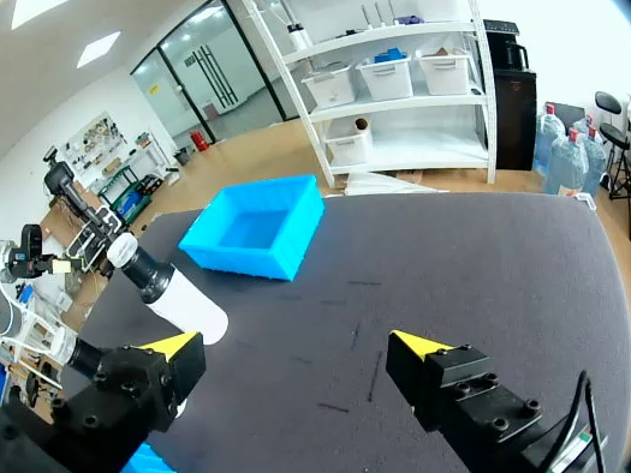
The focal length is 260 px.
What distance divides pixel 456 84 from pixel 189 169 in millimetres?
3972

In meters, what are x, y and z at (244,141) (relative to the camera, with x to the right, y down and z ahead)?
(-1.075, -1.480, 3.615)

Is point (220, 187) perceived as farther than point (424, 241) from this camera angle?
Yes

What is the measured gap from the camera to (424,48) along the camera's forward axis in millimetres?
1185

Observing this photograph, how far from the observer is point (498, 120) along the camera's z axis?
108.6 centimetres

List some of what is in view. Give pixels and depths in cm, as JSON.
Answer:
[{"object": "bottle", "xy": [178, 304], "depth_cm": 27.3}]

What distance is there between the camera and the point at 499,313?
226 millimetres

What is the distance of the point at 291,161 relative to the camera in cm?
245.7

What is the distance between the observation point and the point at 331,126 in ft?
5.471

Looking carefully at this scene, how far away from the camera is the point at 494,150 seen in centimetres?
115.1

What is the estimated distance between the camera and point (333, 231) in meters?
0.414

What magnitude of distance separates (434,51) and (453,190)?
932 millimetres

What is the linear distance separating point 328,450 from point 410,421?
0.288ft

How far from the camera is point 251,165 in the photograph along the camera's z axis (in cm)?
279.7

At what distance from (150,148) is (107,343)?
4836 millimetres

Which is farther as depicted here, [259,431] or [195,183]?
[195,183]

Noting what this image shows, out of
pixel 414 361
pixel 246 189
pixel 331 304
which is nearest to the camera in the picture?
pixel 414 361

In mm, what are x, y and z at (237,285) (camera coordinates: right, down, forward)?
(-129, 80, 403)
